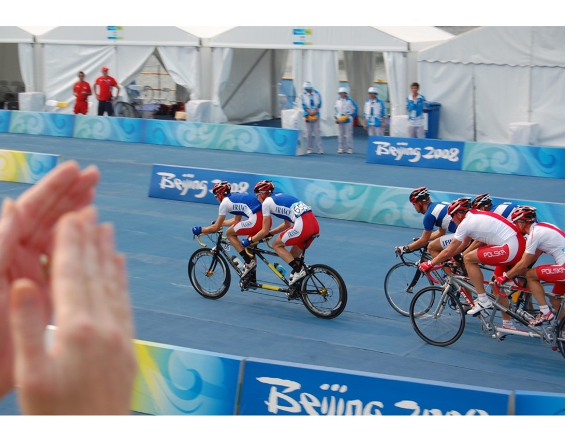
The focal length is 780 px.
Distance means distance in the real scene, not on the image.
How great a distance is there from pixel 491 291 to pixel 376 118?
13.3 m

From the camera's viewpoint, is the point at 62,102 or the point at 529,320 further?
the point at 62,102

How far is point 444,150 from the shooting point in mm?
19254

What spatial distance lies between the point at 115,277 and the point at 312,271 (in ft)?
27.4

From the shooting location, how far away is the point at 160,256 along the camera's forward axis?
1232 cm

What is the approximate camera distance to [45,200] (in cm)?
171

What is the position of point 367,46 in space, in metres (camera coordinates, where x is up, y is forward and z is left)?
(5.09, 22.99, -2.25)

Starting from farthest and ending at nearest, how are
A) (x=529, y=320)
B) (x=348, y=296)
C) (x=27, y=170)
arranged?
(x=27, y=170) > (x=348, y=296) > (x=529, y=320)

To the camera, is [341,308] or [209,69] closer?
[341,308]

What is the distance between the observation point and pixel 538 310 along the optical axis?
862 cm

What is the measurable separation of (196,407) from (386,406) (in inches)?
66.4

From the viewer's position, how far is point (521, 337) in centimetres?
914

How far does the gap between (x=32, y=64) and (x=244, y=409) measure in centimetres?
2576

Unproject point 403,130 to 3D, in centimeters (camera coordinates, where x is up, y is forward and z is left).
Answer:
(255, 2243, -322)

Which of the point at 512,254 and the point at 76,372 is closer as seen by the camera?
the point at 76,372

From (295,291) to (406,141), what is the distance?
1076 centimetres

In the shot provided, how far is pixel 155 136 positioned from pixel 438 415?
19018 mm

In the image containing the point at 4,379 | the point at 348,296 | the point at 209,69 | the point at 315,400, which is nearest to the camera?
the point at 4,379

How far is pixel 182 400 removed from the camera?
6.75 metres

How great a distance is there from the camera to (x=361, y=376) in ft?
20.0

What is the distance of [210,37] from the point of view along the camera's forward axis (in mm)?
26149

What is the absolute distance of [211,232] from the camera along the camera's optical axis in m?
10.6

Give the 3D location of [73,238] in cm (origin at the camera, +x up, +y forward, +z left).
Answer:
(-3, 137, 38)
